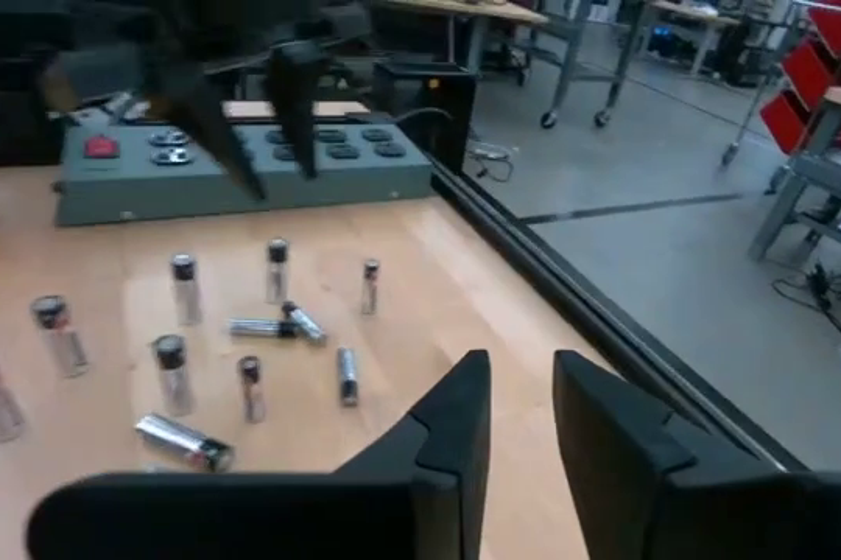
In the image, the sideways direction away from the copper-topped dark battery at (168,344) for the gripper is right.
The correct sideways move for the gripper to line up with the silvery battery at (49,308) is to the left.
